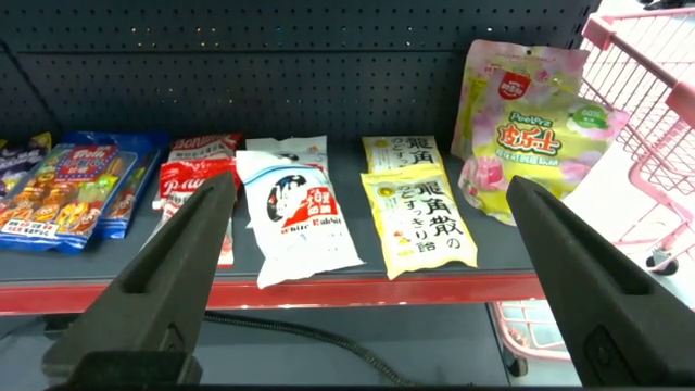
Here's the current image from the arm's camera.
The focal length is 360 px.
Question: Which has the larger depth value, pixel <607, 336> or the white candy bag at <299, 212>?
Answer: white candy bag at <299, 212>

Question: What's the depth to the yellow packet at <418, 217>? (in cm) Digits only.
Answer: 48.4

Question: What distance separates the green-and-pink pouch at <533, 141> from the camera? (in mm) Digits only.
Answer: 439

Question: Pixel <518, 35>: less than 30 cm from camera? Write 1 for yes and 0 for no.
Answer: 0

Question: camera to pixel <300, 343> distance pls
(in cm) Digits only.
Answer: 72.9

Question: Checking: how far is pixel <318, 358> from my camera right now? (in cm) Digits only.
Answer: 71.2

